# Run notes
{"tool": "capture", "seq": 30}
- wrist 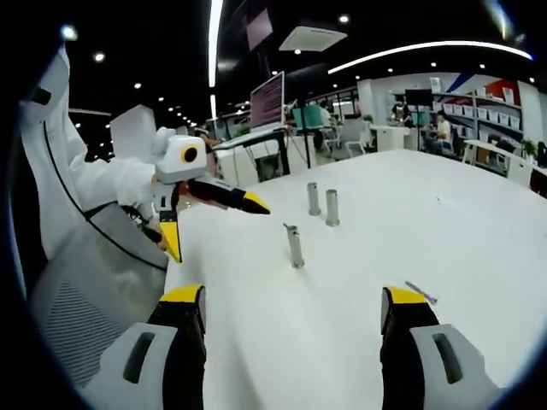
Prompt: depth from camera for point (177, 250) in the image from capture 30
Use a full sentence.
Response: Looking through the camera, point (177, 250) in the image from capture 30 is about 0.149 m away.

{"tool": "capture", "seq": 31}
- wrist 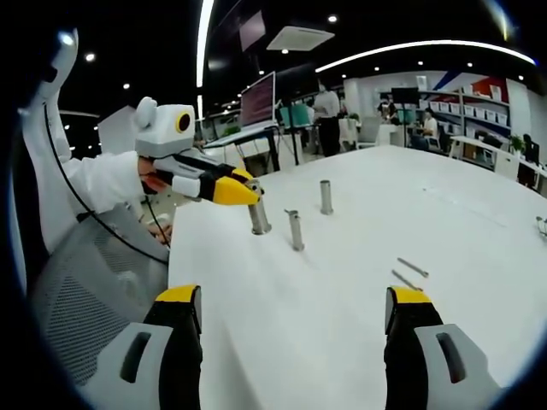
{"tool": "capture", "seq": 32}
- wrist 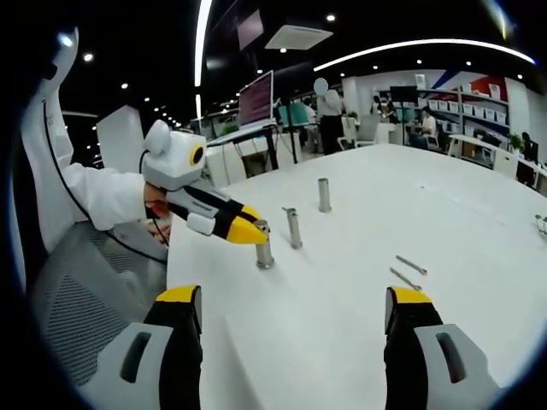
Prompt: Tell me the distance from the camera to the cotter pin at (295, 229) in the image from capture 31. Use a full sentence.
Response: The scene depth at the cotter pin at (295, 229) in the image from capture 31 is 0.253 m.

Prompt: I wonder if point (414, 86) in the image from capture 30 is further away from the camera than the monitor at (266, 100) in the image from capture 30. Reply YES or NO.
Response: YES

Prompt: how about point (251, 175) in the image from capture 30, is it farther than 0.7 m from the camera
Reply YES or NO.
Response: YES

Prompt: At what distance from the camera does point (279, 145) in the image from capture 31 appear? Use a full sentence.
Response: The scene depth at point (279, 145) in the image from capture 31 is 1.998 m.

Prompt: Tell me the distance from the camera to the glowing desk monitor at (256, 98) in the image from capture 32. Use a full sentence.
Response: The distance from the camera to the glowing desk monitor at (256, 98) in the image from capture 32 is 0.710 m.

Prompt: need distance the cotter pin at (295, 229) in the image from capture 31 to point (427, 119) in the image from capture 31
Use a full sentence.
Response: Point (427, 119) in the image from capture 31 lies at a distance from the cotter pin at (295, 229) in the image from capture 31 of about 4.600 m.

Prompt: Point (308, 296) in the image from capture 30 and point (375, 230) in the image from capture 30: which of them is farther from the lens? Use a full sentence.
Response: Between point (375, 230) in the image from capture 30 and point (308, 296) in the image from capture 30, the one that lies farther from the camera is point (375, 230) in the image from capture 30.

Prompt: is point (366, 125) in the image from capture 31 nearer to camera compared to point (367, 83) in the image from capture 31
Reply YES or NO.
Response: YES

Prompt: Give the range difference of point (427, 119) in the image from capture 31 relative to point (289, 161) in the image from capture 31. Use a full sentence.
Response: With point (289, 161) in the image from capture 31 set to zero depth, point (427, 119) in the image from capture 31 sits at 0.718 m.

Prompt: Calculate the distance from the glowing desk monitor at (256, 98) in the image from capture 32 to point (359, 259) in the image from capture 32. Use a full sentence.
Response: The actual distance between the glowing desk monitor at (256, 98) in the image from capture 32 and point (359, 259) in the image from capture 32 is close to 0.785 m.

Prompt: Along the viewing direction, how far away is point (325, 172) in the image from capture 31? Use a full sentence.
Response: Judging by eye, point (325, 172) in the image from capture 31 is 0.599 m from the camera.

